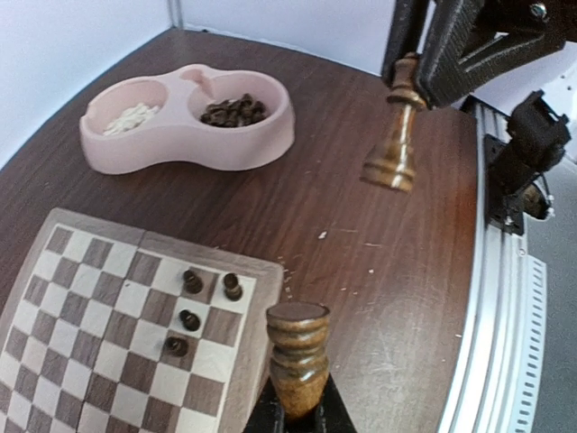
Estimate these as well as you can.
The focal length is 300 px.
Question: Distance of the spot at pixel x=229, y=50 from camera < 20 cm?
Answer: no

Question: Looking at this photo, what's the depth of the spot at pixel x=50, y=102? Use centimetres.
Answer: 41.1 cm

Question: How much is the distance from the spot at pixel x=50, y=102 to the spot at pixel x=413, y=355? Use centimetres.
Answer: 69.6 cm

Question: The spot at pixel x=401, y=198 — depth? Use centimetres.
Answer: 36.1 cm

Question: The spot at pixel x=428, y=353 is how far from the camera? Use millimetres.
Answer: 266 mm

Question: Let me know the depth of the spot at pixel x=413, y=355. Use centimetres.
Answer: 26.4 cm

